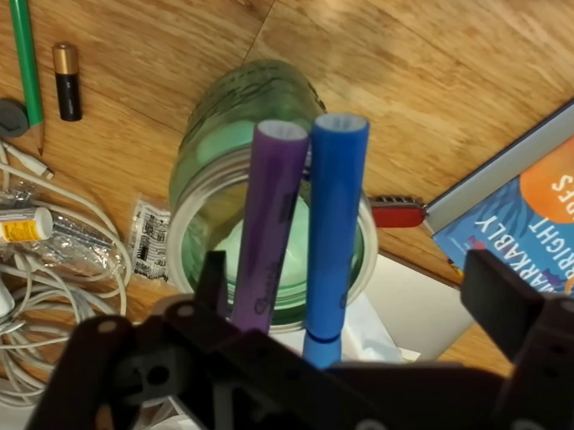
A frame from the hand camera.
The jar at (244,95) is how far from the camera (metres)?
0.218 m.
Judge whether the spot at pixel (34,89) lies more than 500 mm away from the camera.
No.
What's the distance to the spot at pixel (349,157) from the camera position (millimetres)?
136 mm.
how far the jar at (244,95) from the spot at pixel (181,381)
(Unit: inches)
5.8 in.
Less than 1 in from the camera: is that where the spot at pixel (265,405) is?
No.
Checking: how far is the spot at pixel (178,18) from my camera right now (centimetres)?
27.9 cm.
